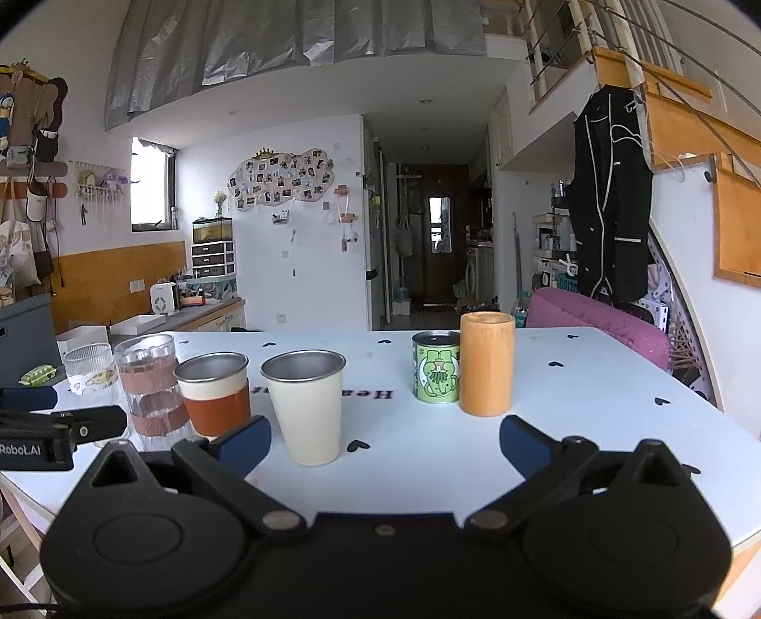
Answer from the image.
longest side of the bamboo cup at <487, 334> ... 0.13 m.
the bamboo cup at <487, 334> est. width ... 0.07 m.
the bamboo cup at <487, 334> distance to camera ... 0.39 m.
